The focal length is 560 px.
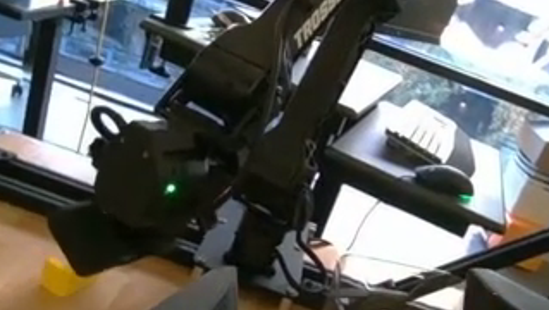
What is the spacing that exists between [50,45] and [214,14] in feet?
3.644

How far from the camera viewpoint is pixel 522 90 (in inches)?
126.58

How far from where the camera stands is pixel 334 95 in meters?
0.598

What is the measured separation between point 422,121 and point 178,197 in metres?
0.974

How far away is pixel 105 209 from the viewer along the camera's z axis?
0.434 meters

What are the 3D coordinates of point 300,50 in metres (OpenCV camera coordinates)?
(0.023, -0.091, 0.499)

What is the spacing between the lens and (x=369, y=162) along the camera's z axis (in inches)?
39.03

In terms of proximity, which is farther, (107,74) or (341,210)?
(107,74)

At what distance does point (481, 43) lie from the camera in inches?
125.17

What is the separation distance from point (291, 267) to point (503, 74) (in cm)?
293.3

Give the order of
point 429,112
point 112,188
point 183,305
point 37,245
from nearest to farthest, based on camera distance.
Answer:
1. point 183,305
2. point 112,188
3. point 37,245
4. point 429,112

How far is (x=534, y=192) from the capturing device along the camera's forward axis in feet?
9.697

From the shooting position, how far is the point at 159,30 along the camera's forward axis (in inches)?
43.70

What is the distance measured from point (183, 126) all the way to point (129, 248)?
0.397 ft

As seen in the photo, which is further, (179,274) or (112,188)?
(179,274)

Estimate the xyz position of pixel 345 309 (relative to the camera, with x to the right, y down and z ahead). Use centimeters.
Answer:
(8.2, 18.0, 63.5)

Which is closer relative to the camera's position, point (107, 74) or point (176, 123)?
point (176, 123)

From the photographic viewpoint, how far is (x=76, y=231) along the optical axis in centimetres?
46.2

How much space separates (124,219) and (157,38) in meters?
0.766

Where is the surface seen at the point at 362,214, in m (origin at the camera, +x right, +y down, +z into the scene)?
(0.159, 0.108, 0.993)

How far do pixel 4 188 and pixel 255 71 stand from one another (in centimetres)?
36.6

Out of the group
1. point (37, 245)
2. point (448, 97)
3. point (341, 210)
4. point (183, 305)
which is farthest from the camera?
point (448, 97)

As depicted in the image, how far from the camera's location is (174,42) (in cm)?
110.2
